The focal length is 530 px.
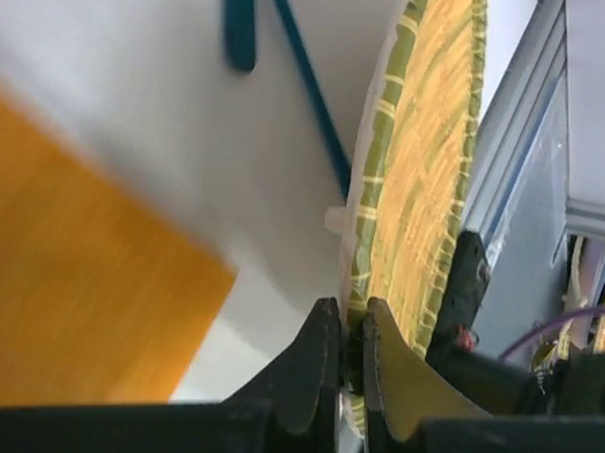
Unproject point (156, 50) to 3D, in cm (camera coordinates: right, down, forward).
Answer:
(-3.4, -4.1, 12.8)

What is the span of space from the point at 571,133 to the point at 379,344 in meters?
0.499

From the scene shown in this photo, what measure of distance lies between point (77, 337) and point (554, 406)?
223 mm

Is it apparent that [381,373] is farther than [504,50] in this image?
No

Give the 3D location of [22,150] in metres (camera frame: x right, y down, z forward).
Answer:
(-0.054, -0.014, 0.106)

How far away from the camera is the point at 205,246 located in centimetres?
15.3

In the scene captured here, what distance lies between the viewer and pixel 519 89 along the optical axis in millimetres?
361

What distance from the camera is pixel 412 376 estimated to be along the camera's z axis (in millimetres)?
86

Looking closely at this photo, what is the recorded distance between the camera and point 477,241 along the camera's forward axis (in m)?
0.331

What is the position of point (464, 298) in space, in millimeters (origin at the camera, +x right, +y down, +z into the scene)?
(105, 46, 333)

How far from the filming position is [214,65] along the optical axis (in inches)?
5.60

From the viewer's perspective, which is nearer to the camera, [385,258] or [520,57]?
[385,258]

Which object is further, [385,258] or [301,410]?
[385,258]

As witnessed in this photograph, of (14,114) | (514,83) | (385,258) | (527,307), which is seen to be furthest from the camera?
(527,307)

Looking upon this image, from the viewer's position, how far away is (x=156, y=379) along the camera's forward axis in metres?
0.147

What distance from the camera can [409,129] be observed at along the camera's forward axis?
0.178 m

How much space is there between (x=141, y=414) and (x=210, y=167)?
0.389 feet

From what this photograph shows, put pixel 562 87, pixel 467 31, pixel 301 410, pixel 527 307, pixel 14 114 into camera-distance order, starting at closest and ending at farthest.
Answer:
pixel 301 410 < pixel 14 114 < pixel 467 31 < pixel 562 87 < pixel 527 307

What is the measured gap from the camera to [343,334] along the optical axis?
4.60 inches

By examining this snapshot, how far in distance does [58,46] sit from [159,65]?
24 millimetres

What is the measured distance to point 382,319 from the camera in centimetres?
12.0

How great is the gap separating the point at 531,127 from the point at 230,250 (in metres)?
0.320

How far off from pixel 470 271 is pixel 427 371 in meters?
0.257
